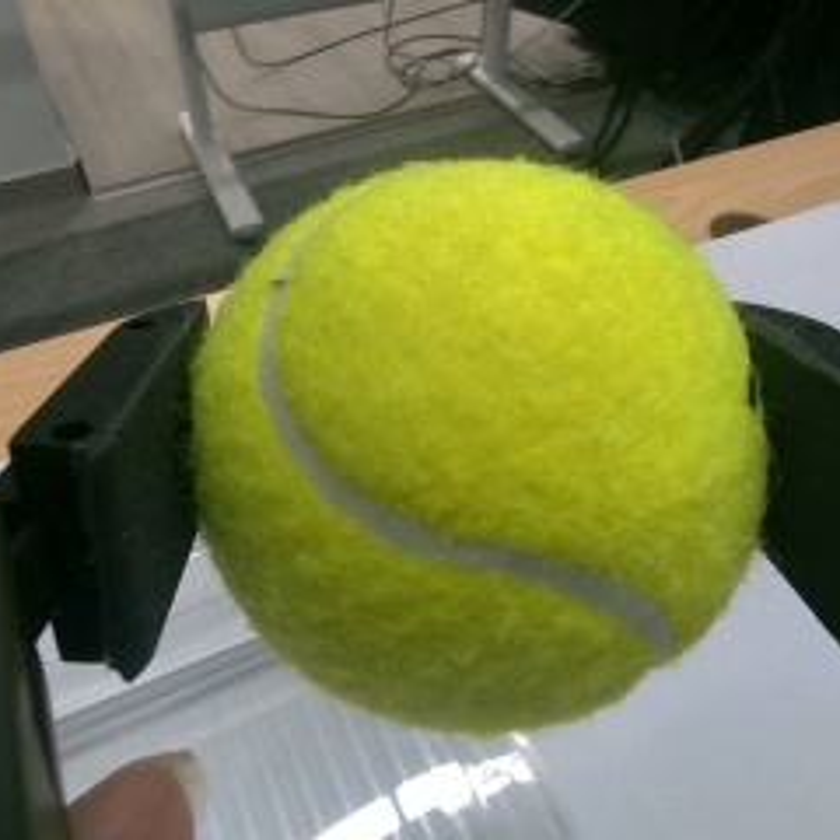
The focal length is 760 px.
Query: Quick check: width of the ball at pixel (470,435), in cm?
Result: 6.9 centimeters or so.
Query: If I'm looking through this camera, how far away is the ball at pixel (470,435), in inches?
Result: About 3.0 inches from the camera.
